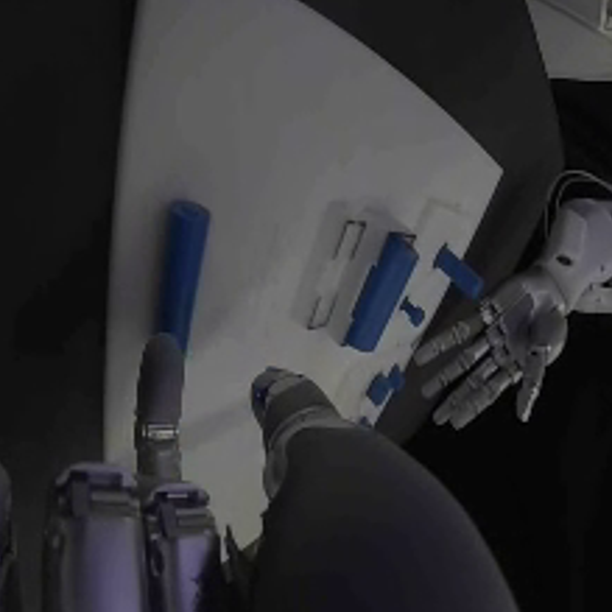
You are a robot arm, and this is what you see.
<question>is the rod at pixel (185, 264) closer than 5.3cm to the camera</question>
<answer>Nope.</answer>
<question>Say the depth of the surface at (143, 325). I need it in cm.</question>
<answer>14.4cm.</answer>
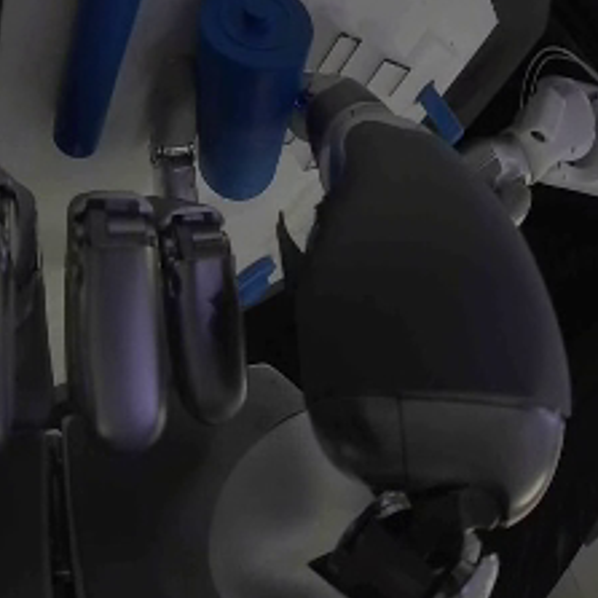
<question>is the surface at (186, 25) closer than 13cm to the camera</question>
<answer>Yep.</answer>
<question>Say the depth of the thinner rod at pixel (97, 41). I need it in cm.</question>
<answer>6.3cm.</answer>
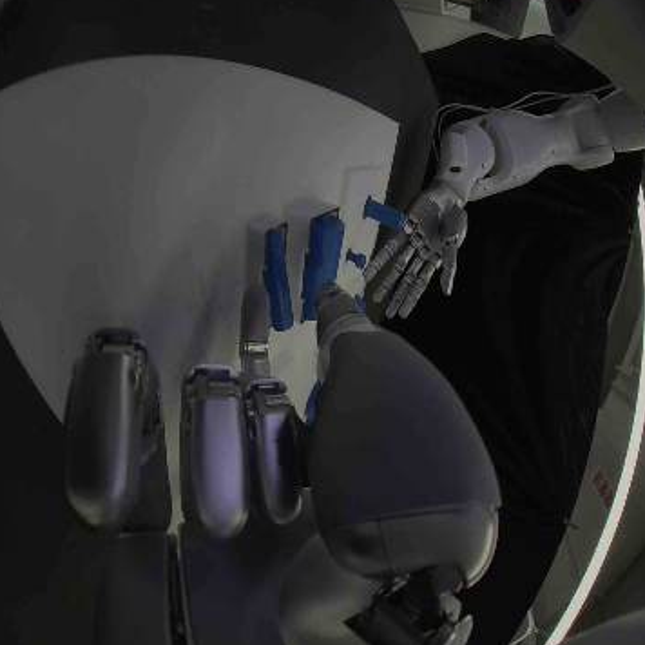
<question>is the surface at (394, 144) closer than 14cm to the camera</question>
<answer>Nope.</answer>
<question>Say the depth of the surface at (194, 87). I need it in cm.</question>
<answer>7.6cm.</answer>
